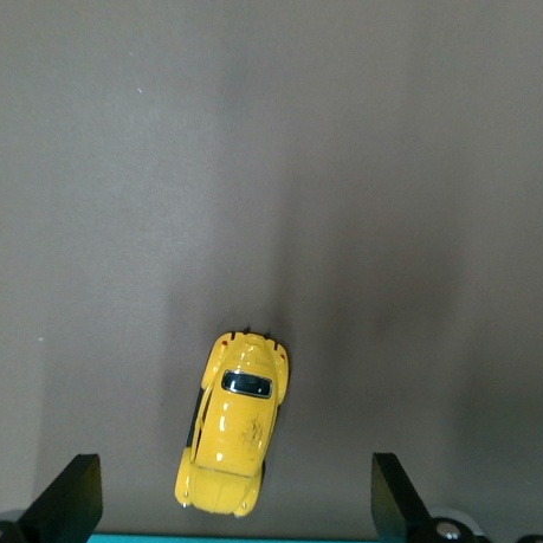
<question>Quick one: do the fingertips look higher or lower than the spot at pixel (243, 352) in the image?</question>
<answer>Lower.</answer>
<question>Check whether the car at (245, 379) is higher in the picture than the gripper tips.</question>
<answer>Yes.</answer>
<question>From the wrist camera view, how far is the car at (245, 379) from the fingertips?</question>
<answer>0.073 m.</answer>
